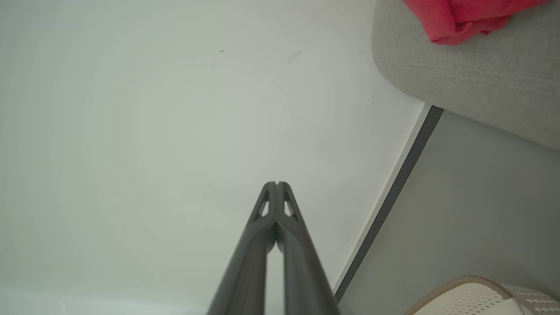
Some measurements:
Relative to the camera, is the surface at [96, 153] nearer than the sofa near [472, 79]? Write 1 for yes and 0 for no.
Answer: 0
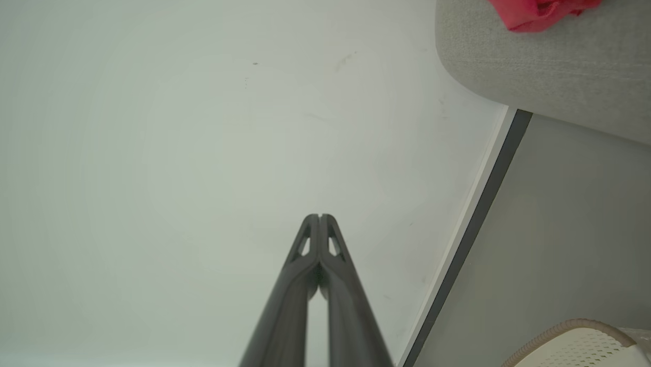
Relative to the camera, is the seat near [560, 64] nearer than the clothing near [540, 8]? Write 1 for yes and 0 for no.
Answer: 0
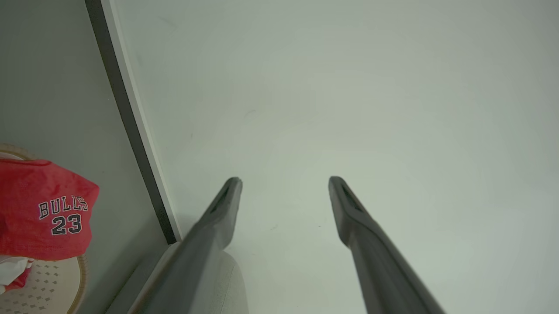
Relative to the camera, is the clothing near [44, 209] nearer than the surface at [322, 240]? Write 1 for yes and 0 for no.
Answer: 1
